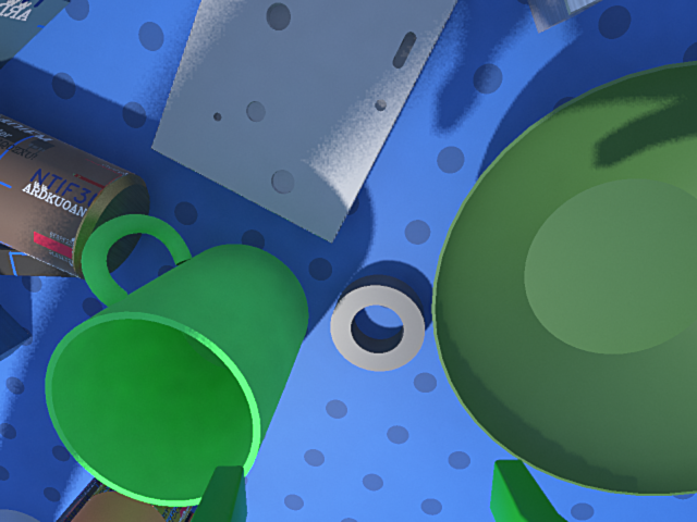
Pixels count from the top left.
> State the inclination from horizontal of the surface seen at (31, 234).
11°.
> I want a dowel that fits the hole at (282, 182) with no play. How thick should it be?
1.3 centimeters.
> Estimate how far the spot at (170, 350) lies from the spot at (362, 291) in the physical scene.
12.9 centimeters.
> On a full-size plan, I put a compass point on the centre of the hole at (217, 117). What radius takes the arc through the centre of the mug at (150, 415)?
12.3 centimeters.
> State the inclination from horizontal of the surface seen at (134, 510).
90°.
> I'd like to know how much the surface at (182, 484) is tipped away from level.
89°.
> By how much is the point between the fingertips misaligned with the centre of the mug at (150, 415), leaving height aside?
10.3 centimeters.
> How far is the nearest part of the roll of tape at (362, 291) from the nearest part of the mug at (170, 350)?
1.7 centimeters.
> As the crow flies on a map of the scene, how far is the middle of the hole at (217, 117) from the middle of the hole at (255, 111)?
2.2 centimeters.
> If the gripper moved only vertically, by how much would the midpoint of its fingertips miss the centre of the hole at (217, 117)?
14.0 centimeters.
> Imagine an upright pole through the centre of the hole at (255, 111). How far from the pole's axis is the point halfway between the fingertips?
12.8 centimeters.
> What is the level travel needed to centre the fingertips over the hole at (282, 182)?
9.1 centimeters.
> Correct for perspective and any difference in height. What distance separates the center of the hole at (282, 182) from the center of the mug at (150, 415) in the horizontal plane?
9.6 centimeters.
